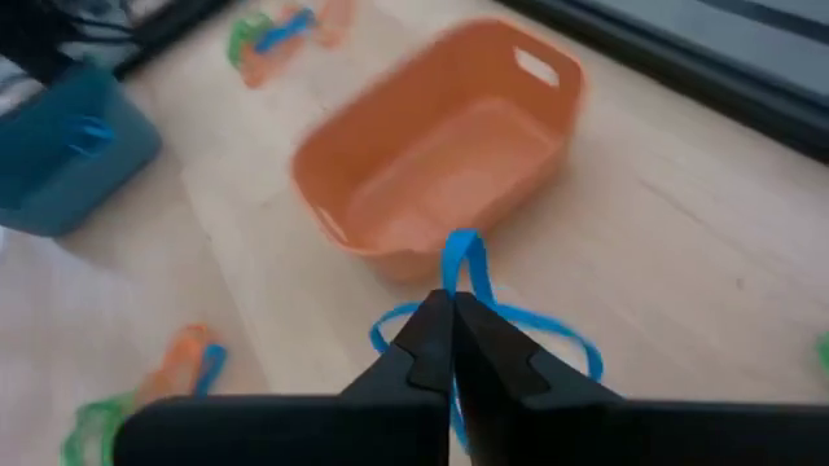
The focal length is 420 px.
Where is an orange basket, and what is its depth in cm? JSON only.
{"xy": [421, 163], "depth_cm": 27.9}
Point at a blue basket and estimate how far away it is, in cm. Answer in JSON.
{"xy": [79, 137], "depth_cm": 40.6}
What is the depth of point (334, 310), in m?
0.251
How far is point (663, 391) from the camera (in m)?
0.181
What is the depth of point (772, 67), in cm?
22.2
